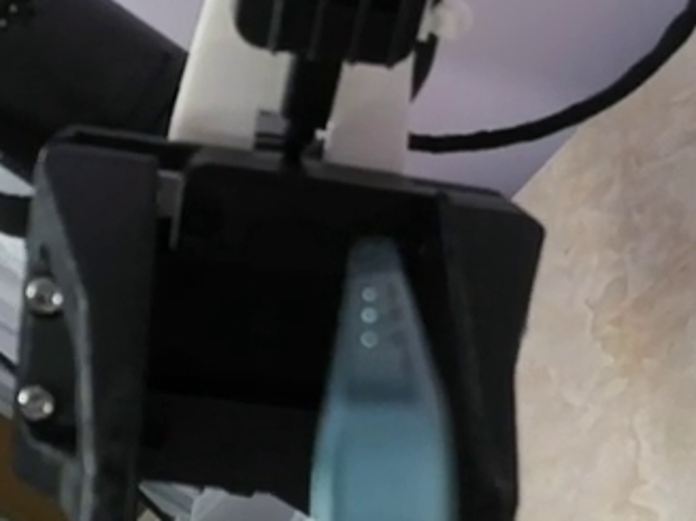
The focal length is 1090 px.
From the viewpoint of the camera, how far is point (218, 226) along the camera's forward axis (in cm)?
20.6

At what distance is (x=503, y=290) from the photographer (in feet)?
0.615

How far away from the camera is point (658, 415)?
437 mm

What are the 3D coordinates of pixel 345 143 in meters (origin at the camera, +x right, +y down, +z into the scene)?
(0.000, -0.026, 0.240)

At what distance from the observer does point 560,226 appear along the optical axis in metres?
0.620

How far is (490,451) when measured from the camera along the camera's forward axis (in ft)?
0.505

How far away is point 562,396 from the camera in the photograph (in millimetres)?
509

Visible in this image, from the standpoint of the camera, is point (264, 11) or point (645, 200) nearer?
point (264, 11)

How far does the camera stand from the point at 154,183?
0.191 m

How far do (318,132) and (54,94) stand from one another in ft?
0.250

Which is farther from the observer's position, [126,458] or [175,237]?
[175,237]

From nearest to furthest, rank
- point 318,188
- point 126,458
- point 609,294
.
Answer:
point 126,458
point 318,188
point 609,294

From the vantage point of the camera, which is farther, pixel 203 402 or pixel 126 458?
pixel 203 402

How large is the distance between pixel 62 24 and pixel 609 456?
293mm

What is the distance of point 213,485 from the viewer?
0.728 feet

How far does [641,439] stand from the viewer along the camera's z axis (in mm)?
437

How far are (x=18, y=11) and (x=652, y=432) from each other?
0.298 m

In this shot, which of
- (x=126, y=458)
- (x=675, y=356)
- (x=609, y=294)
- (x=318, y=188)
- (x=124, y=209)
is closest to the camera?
(x=126, y=458)

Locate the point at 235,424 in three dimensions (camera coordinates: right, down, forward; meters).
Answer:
(-0.023, 0.033, 0.218)

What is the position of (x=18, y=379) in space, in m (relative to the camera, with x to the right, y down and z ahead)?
(-0.063, 0.023, 0.203)

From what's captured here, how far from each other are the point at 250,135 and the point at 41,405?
0.079m

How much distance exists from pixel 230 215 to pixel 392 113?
0.054m

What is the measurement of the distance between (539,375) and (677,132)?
150 millimetres
